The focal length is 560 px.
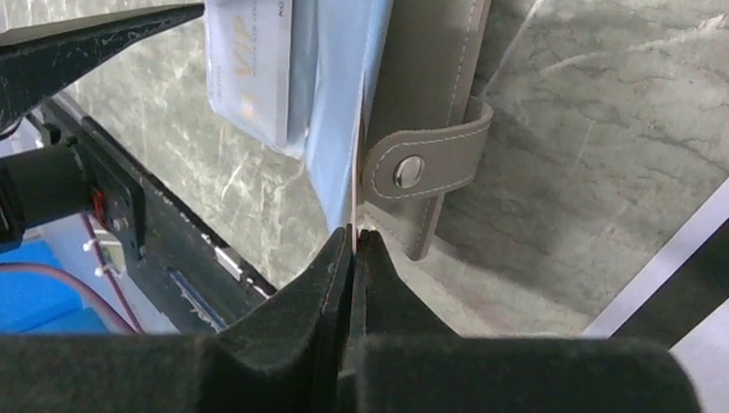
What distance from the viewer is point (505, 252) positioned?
18.6cm

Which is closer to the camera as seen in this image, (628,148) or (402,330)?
(402,330)

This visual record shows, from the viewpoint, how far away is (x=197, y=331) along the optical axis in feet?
1.376

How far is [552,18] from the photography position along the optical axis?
0.147 metres

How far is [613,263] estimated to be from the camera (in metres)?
0.159

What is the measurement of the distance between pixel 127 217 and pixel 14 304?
1.031ft

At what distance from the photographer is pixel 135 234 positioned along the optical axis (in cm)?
44.0

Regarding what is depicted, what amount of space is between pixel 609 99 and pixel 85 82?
433mm

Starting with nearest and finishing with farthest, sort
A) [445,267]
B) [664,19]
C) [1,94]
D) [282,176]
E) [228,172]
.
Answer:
[664,19] → [1,94] → [445,267] → [282,176] → [228,172]

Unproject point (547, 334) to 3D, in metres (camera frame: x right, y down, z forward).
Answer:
(0.061, 0.042, 0.185)

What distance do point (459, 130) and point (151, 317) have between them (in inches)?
16.93

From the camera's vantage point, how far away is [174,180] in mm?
376

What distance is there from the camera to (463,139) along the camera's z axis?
0.514ft

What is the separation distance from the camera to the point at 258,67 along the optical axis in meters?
0.229

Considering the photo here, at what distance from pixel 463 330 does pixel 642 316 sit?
72mm

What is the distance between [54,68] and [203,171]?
167 mm

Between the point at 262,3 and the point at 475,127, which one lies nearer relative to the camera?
the point at 475,127

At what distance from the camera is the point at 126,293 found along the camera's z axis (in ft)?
1.781

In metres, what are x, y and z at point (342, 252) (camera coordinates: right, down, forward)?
(-0.005, 0.010, 0.121)

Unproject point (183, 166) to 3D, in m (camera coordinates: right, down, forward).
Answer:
(-0.116, -0.026, 0.359)

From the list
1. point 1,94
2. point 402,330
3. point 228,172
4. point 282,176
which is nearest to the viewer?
point 402,330

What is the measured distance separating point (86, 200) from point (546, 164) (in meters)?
0.429
